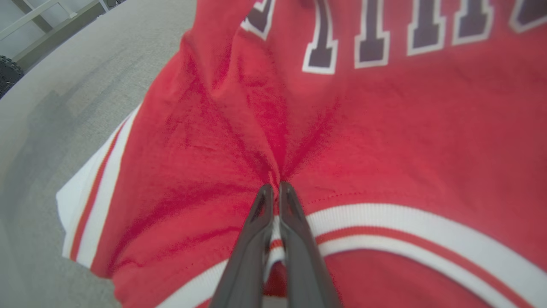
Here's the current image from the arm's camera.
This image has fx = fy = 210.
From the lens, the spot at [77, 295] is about 4.2 inches away.
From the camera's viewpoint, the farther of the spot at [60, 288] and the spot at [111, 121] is the spot at [111, 121].
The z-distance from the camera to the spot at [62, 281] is 4.4 inches.
